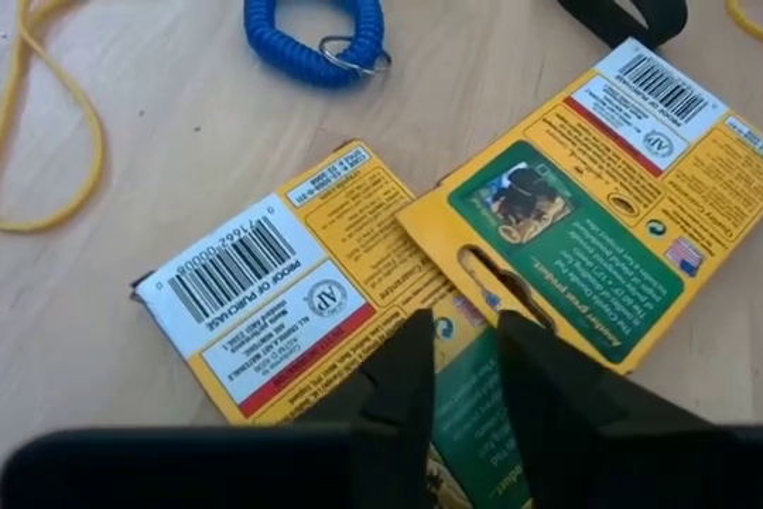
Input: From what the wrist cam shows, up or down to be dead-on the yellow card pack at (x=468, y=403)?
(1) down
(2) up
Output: (1) down
